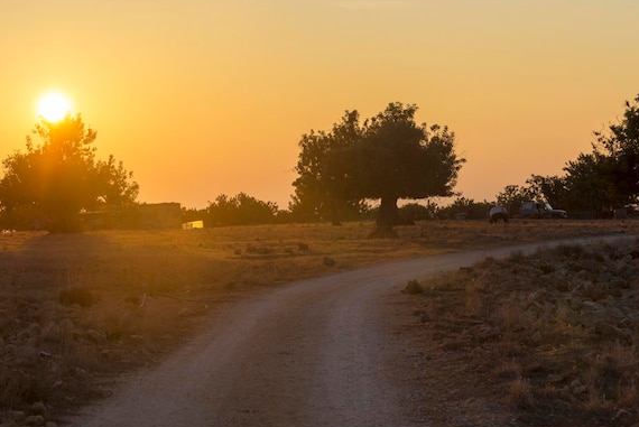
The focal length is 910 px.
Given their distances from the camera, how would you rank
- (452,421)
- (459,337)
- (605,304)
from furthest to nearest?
(605,304) → (459,337) → (452,421)

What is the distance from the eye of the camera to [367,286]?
29713 mm

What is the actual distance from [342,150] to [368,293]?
35.7 m

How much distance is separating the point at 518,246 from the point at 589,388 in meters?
38.6

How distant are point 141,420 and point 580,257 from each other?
32.9 metres

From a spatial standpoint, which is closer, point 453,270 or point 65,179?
point 453,270

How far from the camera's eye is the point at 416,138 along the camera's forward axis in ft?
199

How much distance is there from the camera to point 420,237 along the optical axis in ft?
204

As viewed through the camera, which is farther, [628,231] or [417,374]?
[628,231]

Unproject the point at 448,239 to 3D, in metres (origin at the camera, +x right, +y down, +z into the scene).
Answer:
(8.35, 1.66, 58.73)

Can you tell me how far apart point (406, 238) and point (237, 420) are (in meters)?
50.3

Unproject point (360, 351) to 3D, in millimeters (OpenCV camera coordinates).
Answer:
(745, 2511, 16551)

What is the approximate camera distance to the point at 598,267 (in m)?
39.0

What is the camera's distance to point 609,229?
210 feet

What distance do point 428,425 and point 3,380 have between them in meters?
5.84

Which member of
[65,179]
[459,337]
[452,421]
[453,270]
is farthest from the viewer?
[65,179]

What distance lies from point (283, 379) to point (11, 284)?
20.8m

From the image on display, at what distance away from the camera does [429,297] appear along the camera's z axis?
25832 millimetres

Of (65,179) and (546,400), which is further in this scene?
(65,179)

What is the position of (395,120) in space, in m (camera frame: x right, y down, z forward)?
(5.25, -6.45, 63.17)

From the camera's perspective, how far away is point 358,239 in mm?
61257

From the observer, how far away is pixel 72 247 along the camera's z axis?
5686 cm

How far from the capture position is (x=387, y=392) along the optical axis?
12895 millimetres
